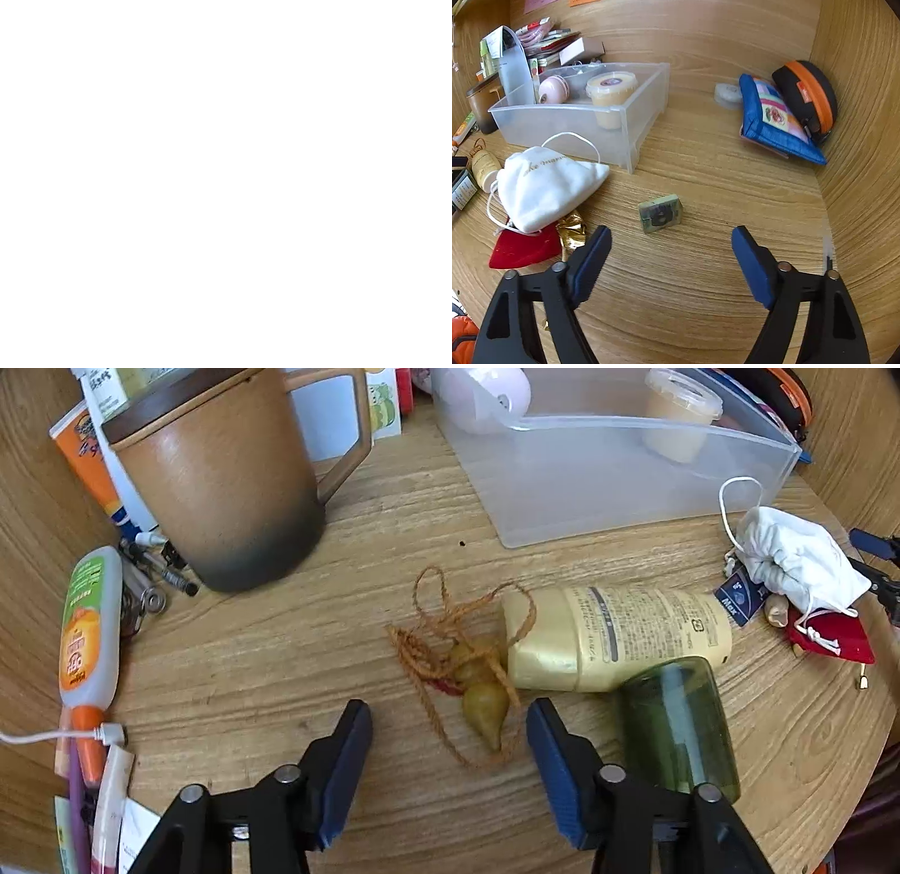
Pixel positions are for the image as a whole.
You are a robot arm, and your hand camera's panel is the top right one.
* **the blue pouch at column 774, row 122 camera depth:** 189 millimeters
* **the lidded tub at column 611, row 95 distance to camera:** 189 millimeters
* **further back: the pink round case at column 553, row 89 or the white drawstring bag at column 545, row 185:** The pink round case
